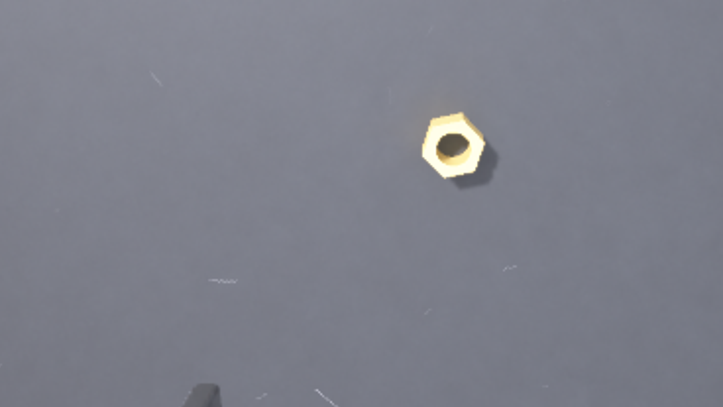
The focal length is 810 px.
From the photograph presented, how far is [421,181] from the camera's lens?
299 mm

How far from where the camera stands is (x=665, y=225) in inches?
11.76

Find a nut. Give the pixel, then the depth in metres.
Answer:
(462, 160), 0.288 metres

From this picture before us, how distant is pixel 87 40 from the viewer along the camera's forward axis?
28.8 cm

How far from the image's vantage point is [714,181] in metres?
0.29

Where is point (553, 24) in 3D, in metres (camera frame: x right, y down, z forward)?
(0.067, -0.062, 0.274)

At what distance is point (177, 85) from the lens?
29.2 cm

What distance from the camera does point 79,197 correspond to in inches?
12.23

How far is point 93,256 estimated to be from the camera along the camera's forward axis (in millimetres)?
319

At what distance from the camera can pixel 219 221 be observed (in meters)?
0.31

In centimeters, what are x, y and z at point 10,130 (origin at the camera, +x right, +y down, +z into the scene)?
(-12.3, -2.6, 30.3)
